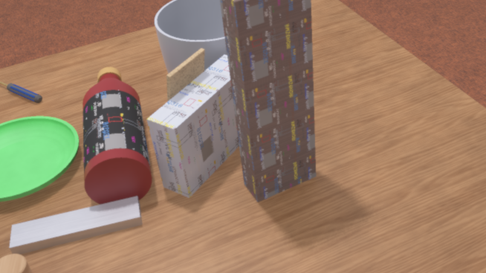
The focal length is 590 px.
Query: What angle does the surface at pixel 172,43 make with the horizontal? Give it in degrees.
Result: 90°.
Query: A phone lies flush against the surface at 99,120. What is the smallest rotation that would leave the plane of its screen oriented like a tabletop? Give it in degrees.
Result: 17°.
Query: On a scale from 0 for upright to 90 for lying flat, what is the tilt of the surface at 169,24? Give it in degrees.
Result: 2°.
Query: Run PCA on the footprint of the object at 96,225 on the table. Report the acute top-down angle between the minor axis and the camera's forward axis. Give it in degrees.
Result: 13°.
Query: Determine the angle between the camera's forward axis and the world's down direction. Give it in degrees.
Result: 51°.
